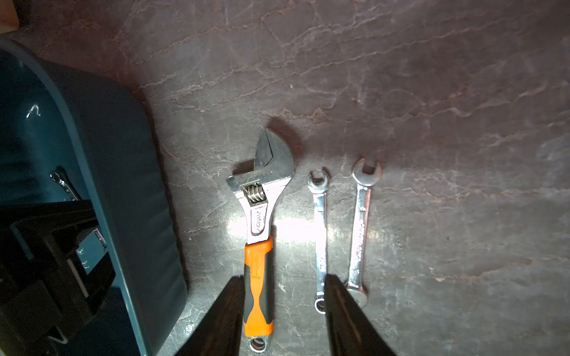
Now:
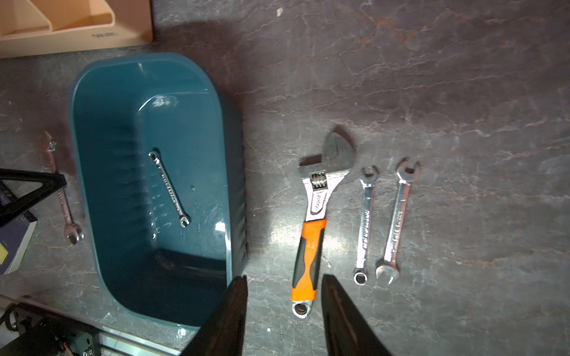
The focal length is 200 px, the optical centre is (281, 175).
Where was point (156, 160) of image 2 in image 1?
[61, 182]
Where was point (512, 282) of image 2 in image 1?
[505, 298]
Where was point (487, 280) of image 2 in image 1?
[474, 298]
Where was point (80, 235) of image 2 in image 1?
hidden
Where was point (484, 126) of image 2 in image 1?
[462, 102]
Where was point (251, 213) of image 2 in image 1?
[186, 237]
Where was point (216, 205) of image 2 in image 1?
hidden
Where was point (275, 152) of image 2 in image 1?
[201, 160]
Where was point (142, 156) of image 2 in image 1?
[44, 178]
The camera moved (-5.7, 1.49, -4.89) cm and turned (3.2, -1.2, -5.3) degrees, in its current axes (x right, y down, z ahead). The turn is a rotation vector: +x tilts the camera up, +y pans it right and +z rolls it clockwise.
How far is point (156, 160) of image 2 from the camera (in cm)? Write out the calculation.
Match in image 1: (61, 182)
Lens distortion: small
Without the rotation = (61, 182) rotated by (-3.2, 1.2, 5.3) degrees = (70, 173)
Shift in x = 70 − 156 = -86 px
Pixels from centre = 70 − 281 = -211 px
Depth = (focal length × move right − pixels from centre × move ahead) / shift = (200 × (-5.7) − (-211) × (-4.89)) / (-86) = (-1140 − 1031.79) / (-86) = -2171.79 / (-86) = 25.3 cm
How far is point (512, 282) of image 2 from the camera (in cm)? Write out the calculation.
Match in image 1: (505, 298)
Lens distortion: small, but non-square pixels can throw off triangulation
Estimated depth ≈ 18.9 cm
